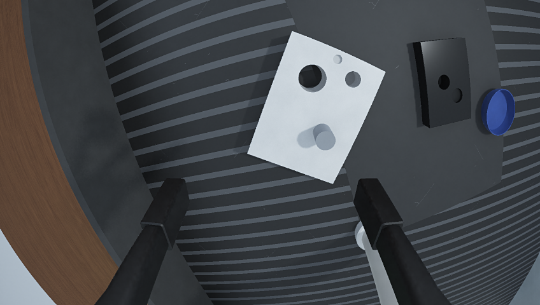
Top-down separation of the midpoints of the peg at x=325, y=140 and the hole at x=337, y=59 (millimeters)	101
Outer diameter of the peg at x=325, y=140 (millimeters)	25
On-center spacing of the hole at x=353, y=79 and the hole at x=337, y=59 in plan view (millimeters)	33
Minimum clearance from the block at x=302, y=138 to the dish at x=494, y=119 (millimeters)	229
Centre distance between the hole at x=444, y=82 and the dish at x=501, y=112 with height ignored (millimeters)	160
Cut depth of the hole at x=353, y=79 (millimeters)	30
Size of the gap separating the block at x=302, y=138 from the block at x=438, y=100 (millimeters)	75
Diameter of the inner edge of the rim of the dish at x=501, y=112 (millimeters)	86
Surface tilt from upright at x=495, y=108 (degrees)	90
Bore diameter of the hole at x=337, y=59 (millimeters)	12
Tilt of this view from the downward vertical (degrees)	22
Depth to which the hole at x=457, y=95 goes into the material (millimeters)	5
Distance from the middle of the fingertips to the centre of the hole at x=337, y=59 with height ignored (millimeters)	87
